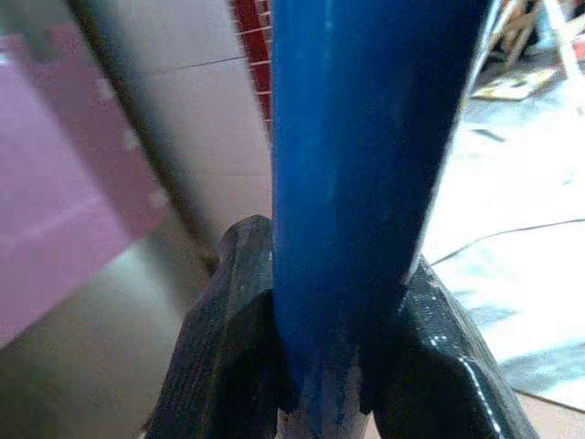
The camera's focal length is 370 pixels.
Distance between the spot at pixel (x=52, y=204) and the spot at pixel (x=89, y=177) please
(Unit: cm) Reply in plain English. My estimate is 8.1 cm.
Give me the depth of the spot at pixel (x=111, y=251). (Unit: cm) Reply in plain English. Roughly 74.2 cm from the viewpoint.
the depth at the spot at pixel (x=52, y=204) in cm? Reply in plain English. It's roughly 64.0 cm from the lens.
Estimate depth: the spot at pixel (x=407, y=296). (Unit: cm) Reply in plain English. Its depth is about 6.4 cm.
Depth to the spot at pixel (x=89, y=177), please. (Unit: cm) Reply in plain English. That's 69.3 cm.
Is the spot at pixel (x=224, y=17) farther from the camera than the spot at pixel (x=303, y=330)? Yep
The spot at pixel (x=282, y=341) is how far from the camera in cm? Reply in plain English. 6.1 cm.
How far apart, point to point, are the spot at pixel (x=282, y=341) and the spot at pixel (x=111, y=251) in cm? Reply in plain English. My estimate is 77.3 cm.
